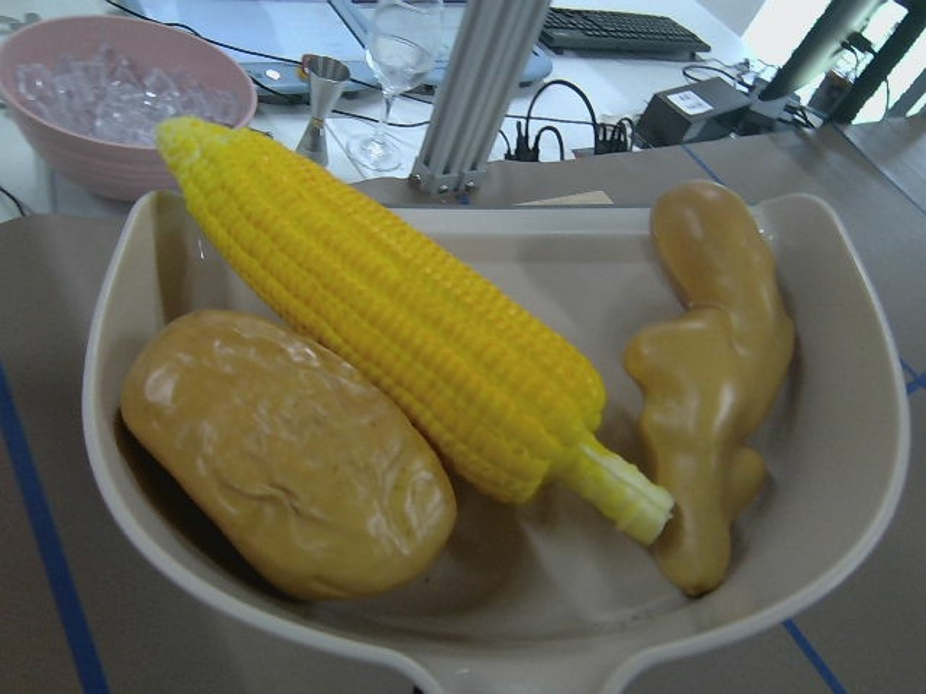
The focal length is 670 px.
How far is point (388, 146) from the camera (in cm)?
81.4
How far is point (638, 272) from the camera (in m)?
0.26
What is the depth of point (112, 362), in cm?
17.3
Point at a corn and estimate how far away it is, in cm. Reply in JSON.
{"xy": [507, 398], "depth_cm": 17.6}
